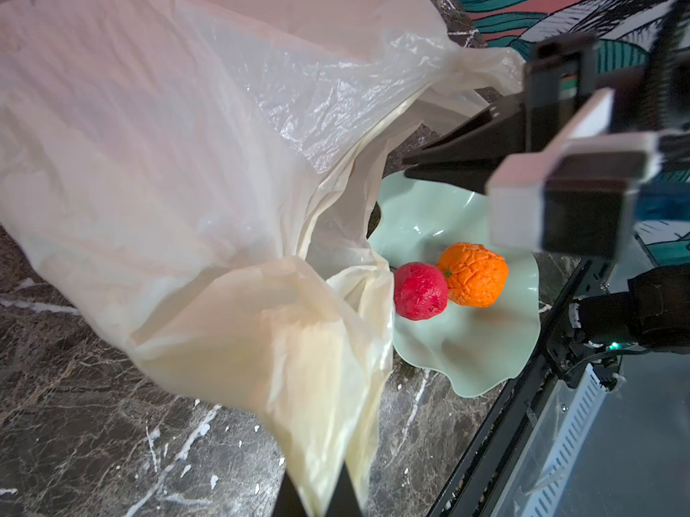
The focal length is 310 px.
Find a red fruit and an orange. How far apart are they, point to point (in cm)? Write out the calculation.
Red fruit: pixel (420, 280), depth ~ 29.5 cm
Orange: pixel (475, 269), depth ~ 31.7 cm
Difference across the image ~ 6.5 cm
Depth difference = 31.7 - 29.5 = 2.2 cm
Distance = sqrt(difference across the image**2 + depth difference**2) = sqrt(6.5**2 + 2.2**2) = 6.9 cm
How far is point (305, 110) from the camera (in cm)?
14.7
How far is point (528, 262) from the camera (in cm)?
35.0
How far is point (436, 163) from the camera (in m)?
0.192
